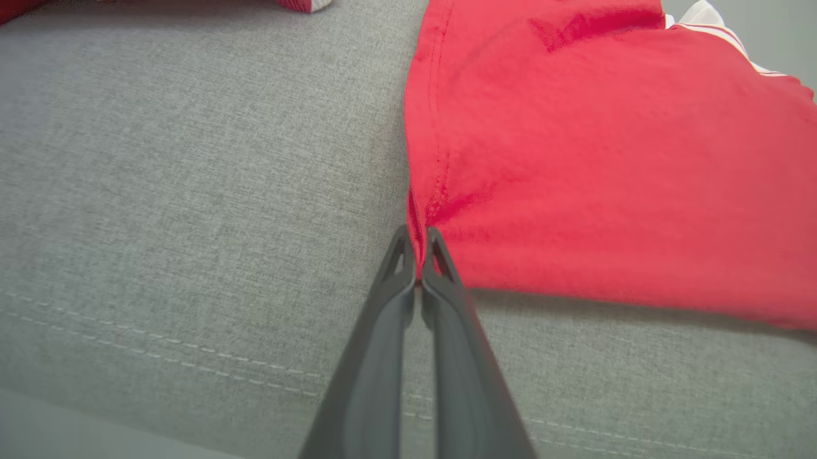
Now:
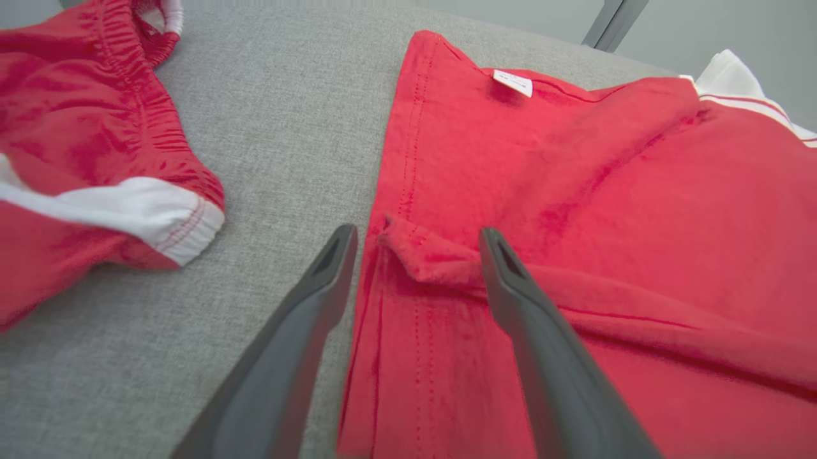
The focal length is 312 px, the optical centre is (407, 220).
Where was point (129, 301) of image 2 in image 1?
[280, 20]
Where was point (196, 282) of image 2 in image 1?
[319, 20]
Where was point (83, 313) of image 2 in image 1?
[253, 20]
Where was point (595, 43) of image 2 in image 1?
hidden
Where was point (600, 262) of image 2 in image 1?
[574, 69]
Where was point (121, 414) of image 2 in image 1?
[278, 59]
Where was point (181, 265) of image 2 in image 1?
[312, 7]
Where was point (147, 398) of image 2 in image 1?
[293, 56]
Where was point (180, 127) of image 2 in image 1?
out of view
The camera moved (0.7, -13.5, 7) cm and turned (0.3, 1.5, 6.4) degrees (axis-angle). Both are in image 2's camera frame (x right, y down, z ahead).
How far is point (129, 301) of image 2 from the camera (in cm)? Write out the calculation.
In image 1: (280, 20)
Lens distortion: too large to triangulate
Depth by eye: about 10.6 cm
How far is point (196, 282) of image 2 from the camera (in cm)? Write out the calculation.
In image 1: (319, 20)
Lens distortion: small
Without the rotation = (319, 20) rotated by (-0.3, -1.5, -6.4) degrees = (289, 32)
Shift in y = 32 - 282 = -250 px
Pixels from centre = 32 - 220 = -188 px
Depth = (focal length * move down - pixels from centre * move ahead) / shift = (312 * (-13.5) - (-188) * 7) / (-250) = (-4212 - (-1316)) / (-250) = -2896 / (-250) = 11.6 cm
